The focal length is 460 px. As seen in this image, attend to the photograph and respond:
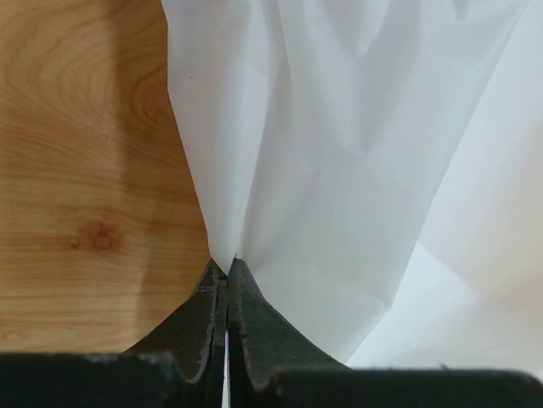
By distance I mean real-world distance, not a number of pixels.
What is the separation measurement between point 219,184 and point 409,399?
0.375 ft

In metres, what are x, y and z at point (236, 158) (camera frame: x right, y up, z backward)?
(-0.011, 0.014, -0.143)

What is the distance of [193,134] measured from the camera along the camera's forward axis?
141 mm

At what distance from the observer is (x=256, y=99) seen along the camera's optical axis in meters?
0.144

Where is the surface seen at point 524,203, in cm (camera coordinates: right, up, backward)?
(13.8, 0.0, -26.4)

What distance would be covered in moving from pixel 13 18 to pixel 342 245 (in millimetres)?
134

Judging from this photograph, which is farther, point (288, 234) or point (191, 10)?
point (288, 234)

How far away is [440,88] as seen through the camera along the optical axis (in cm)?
19.1

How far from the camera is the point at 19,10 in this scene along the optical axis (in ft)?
0.399

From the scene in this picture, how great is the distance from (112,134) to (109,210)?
0.026 metres

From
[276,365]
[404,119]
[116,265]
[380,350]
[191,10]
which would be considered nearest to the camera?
[276,365]

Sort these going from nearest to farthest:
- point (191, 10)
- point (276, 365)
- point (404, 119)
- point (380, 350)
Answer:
point (276, 365)
point (191, 10)
point (404, 119)
point (380, 350)

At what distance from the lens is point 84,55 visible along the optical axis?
5.24 inches

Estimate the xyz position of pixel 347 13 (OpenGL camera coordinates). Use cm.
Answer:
(2.5, 6.4, -15.8)

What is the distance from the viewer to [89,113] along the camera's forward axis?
13.8cm

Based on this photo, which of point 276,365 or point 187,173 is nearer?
point 276,365

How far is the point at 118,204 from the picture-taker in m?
0.151

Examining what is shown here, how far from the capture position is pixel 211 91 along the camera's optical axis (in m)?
0.138

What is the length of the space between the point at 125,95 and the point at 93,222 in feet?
0.140

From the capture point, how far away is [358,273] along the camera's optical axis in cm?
19.2

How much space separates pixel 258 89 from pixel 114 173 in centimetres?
5.4

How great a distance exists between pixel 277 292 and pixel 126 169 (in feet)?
0.226

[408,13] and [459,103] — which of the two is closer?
[408,13]
